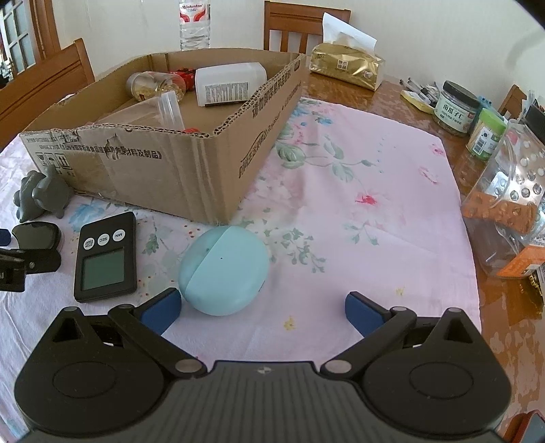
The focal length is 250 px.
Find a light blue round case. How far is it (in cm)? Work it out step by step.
Location: (224, 268)
Edge pixels: (199, 310), (247, 230)
Size in the image = √((247 − 199)² + (310 − 230)²) = 93 px
Real size ≈ 5.1 cm
Distance = focal length × real size ÷ size in the image = 250 × 5.1 ÷ 93 = 13.7 cm
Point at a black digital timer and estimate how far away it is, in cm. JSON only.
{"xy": [106, 254], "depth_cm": 15.5}
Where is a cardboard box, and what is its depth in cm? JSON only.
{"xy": [197, 177], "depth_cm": 13.8}
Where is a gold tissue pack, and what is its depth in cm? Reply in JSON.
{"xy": [351, 65], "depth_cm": 35.4}
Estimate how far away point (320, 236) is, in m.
0.177
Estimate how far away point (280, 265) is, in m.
0.163
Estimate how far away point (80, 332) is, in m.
0.064
